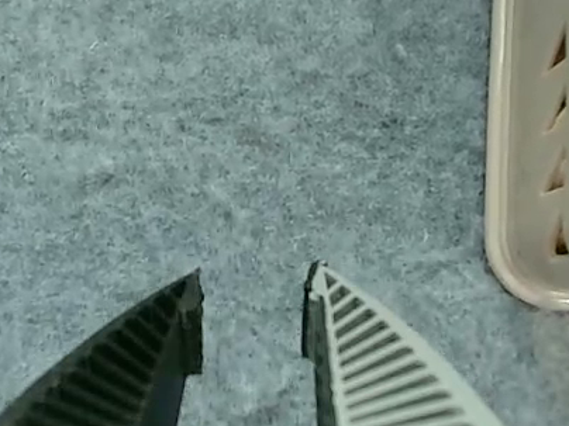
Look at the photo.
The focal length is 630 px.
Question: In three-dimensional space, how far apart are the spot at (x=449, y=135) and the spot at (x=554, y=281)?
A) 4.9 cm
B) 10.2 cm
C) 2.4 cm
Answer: A

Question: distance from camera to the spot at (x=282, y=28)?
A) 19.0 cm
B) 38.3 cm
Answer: A

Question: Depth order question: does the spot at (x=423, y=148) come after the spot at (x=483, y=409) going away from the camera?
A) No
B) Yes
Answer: B

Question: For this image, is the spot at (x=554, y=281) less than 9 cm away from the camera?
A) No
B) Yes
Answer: A

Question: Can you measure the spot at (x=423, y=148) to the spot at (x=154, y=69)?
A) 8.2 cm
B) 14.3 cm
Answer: A

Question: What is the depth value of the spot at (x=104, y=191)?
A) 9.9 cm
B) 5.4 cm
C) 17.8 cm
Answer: C

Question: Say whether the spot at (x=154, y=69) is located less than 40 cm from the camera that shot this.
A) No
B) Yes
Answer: B

